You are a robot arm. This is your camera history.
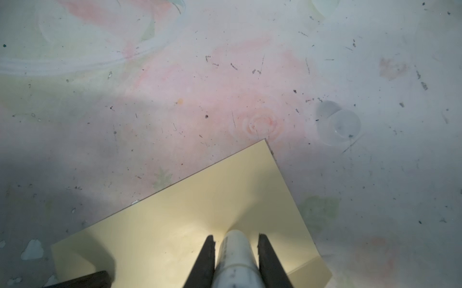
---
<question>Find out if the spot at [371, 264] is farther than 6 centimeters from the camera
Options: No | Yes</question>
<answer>Yes</answer>
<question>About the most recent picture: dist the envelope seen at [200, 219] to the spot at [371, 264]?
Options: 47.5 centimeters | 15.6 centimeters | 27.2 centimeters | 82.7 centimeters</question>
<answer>15.6 centimeters</answer>
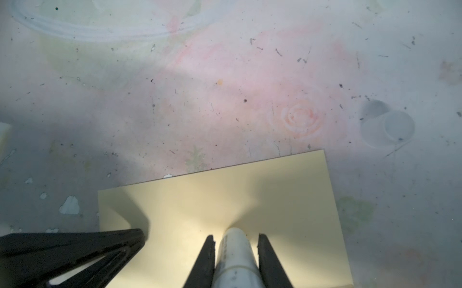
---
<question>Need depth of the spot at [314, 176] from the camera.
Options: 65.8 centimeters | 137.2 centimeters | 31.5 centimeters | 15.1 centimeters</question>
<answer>15.1 centimeters</answer>
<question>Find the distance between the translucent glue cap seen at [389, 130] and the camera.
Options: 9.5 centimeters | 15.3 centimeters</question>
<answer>15.3 centimeters</answer>
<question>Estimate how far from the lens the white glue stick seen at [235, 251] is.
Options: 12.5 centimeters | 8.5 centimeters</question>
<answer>8.5 centimeters</answer>
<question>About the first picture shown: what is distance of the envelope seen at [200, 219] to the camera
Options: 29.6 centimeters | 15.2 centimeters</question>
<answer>15.2 centimeters</answer>
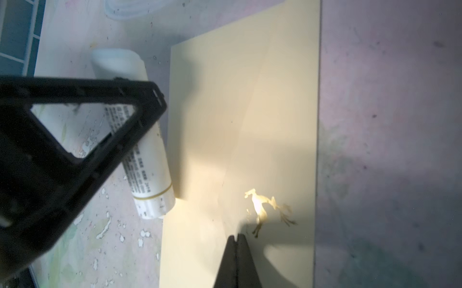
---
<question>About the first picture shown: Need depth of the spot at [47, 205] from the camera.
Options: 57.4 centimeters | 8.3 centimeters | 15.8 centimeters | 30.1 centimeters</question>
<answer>15.8 centimeters</answer>
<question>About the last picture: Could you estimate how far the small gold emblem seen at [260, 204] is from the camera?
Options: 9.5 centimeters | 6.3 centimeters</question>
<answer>9.5 centimeters</answer>
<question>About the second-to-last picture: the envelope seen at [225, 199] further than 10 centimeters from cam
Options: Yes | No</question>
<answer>Yes</answer>
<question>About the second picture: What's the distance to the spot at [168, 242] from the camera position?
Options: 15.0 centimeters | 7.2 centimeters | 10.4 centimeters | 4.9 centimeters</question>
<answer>15.0 centimeters</answer>
